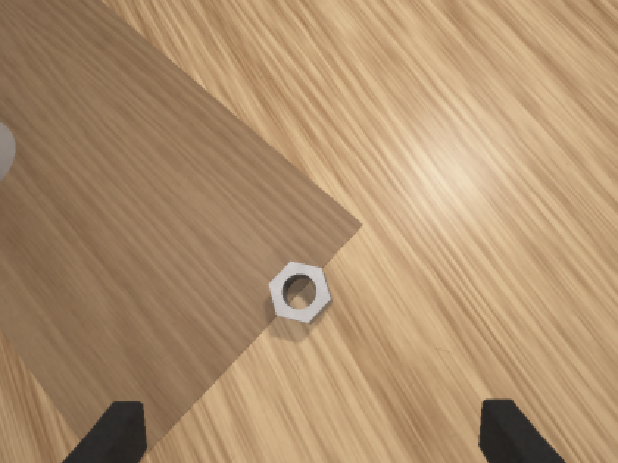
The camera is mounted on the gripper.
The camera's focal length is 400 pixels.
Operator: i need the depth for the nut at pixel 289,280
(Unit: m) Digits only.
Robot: 0.286
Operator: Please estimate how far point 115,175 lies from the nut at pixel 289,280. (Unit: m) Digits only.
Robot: 0.181
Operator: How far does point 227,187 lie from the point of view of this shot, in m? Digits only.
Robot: 0.328
